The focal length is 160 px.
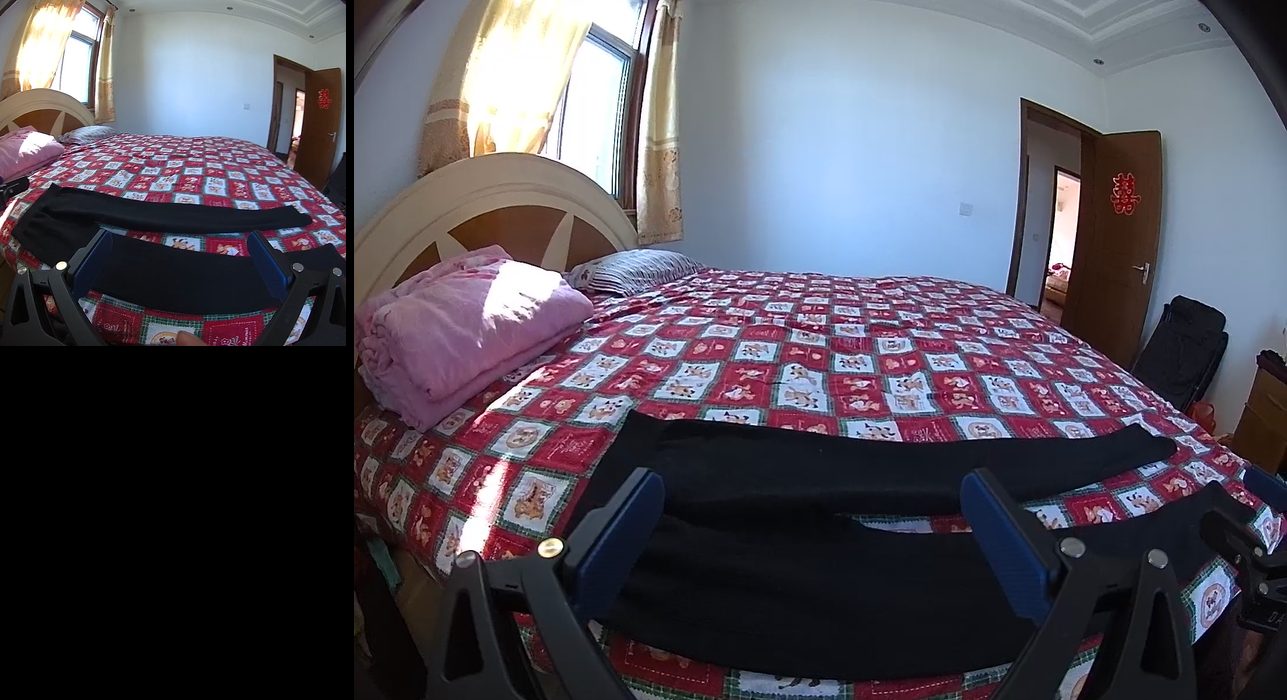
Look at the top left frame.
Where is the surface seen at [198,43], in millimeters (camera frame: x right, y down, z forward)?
(370, -2021, 1925)

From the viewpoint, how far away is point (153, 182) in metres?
0.623

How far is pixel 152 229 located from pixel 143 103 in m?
2.420

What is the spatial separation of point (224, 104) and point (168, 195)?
2.205 m

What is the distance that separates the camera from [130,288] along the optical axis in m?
0.220

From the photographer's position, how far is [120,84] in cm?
231.0

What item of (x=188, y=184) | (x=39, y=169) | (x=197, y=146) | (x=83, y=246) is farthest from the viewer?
(x=197, y=146)

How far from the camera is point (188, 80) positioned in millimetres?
2191

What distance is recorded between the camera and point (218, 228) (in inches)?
14.21

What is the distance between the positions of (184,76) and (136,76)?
2.509ft

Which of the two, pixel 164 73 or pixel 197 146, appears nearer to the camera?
pixel 197 146

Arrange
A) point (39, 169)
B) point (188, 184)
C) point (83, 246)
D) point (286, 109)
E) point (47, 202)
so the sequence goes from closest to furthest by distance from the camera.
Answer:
point (83, 246) < point (47, 202) < point (188, 184) < point (39, 169) < point (286, 109)

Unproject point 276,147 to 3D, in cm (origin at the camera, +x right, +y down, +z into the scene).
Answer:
(275.3, -70.8, 371.8)

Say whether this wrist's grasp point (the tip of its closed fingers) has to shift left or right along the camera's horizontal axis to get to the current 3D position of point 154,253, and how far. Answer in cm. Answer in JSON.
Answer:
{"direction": "left", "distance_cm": 4.3}

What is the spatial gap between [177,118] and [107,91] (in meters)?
1.124

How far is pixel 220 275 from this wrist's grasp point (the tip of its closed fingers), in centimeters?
19.2

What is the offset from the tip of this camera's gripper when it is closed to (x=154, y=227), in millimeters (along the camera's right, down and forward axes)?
(-48, 79, 231)

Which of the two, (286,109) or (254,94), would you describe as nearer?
(254,94)

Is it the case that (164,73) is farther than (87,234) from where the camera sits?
Yes

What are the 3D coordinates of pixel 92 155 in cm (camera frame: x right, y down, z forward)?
(-49.9, -11.2, 92.5)

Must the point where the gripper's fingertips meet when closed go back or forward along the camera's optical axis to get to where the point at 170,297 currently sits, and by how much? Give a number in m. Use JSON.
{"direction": "forward", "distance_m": 0.082}

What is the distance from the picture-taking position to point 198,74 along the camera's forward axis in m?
2.137

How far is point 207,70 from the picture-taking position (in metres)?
2.093

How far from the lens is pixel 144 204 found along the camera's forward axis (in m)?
0.459

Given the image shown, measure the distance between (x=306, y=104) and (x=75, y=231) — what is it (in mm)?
3441

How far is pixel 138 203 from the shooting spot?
462mm

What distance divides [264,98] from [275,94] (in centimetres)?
23.2
